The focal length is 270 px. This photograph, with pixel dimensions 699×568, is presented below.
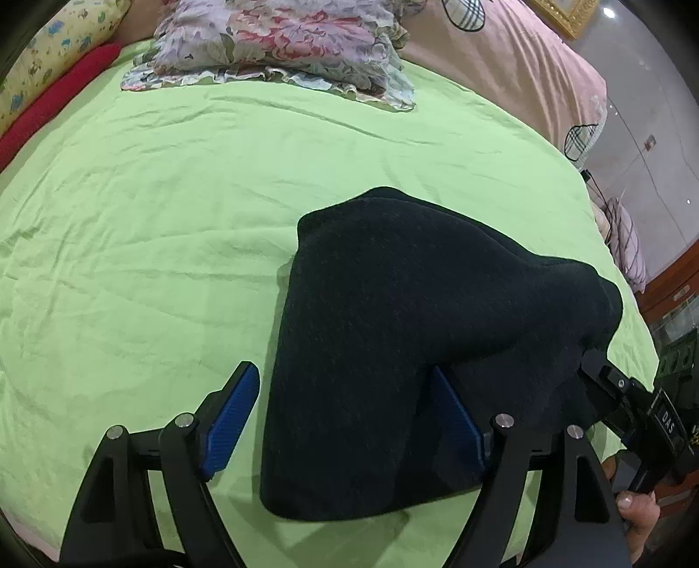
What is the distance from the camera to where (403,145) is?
0.954 ft

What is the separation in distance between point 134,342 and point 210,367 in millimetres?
52

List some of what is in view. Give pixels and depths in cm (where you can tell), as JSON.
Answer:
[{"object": "green bedsheet", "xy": [153, 219], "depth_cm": 15.6}, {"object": "floral pillow", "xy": [284, 44]}, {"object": "black fleece pants", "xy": [393, 332], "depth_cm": 11.0}, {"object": "pink cover", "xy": [503, 66]}]

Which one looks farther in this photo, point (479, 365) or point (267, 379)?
point (267, 379)

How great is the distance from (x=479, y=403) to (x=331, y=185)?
20.0 cm

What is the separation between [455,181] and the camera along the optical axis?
0.280m

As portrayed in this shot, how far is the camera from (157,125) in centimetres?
19.1

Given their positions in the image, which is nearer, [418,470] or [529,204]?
[418,470]

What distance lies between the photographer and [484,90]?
15.54 inches

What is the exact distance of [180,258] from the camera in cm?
15.3

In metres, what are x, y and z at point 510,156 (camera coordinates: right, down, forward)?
(0.298, -0.248, 0.373)

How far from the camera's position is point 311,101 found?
277 millimetres

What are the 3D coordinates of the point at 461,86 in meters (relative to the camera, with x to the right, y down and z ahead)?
(0.236, -0.419, 0.387)

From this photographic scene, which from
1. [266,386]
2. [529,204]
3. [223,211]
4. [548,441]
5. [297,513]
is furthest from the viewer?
[529,204]

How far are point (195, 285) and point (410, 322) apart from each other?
0.419 feet

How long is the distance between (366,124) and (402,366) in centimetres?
30.1

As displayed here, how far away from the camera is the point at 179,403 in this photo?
0.389 ft

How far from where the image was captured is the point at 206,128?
208mm
